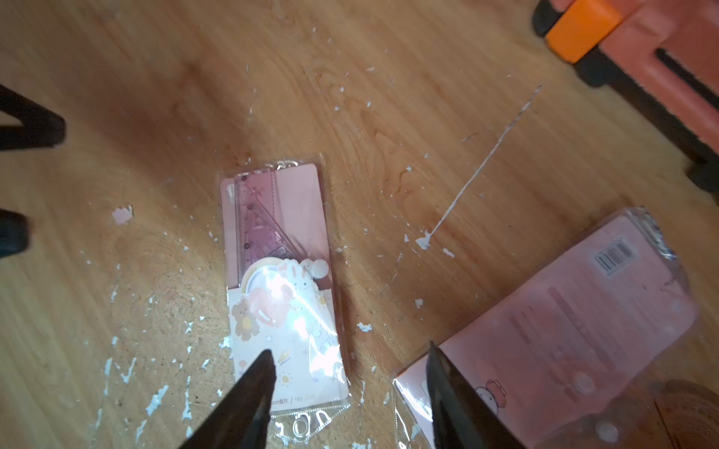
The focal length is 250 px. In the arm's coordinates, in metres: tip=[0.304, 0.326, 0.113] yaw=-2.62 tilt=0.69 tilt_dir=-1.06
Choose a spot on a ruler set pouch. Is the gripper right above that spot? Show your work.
Ruler set pouch: pixel (281, 292)
Going straight down, the gripper lands at: (351, 322)
Offset right in the image ≈ -0.054 m
Offset up in the image ≈ 0.020 m
Image right, in the arm's axes = (cos(yaw), sin(yaw)) = (cos(-2.62), sin(-2.62)) = (-0.867, -0.498)
Image up, in the arm's axes = (-sin(yaw), cos(yaw)) = (0.498, -0.867)
Move = offset right * image right + offset up * image up = -0.054 * (-0.867, -0.498) + 0.020 * (0.498, -0.867) = (0.057, 0.010) m
Target = tip + move = (0.304, 0.326) + (0.057, 0.010) = (0.361, 0.336) m
Distance to move = sqrt(0.057^2 + 0.010^2) = 0.058 m
Lined up (within 0.02 m)? 0.058 >= 0.02, so no
